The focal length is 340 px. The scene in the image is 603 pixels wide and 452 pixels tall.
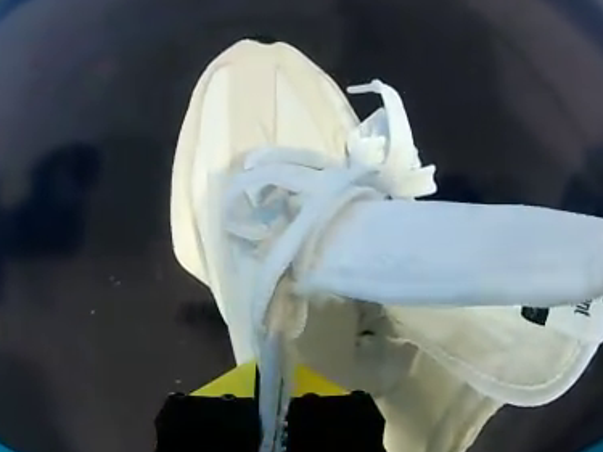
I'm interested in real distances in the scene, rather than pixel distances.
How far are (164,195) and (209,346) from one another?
11.5cm

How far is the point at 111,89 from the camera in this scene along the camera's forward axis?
0.242m

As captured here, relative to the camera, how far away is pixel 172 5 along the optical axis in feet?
0.801

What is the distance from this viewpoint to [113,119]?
0.787ft

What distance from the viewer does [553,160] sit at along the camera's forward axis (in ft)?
0.730

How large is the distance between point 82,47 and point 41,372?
0.320 meters

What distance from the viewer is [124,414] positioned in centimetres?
22.6

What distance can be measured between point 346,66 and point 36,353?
370mm

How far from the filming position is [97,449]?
224 mm

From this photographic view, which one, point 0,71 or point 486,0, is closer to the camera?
point 486,0

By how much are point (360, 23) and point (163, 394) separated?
1.091 feet

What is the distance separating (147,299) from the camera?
0.754ft

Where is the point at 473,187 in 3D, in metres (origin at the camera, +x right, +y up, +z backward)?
(0.125, 0.028, -0.224)

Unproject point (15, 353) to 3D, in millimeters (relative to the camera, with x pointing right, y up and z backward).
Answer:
(-284, -129, -233)

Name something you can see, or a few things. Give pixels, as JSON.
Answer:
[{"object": "padded tongue", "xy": [468, 254]}]

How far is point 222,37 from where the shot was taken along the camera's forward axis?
239 mm

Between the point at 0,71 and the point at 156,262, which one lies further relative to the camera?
the point at 0,71
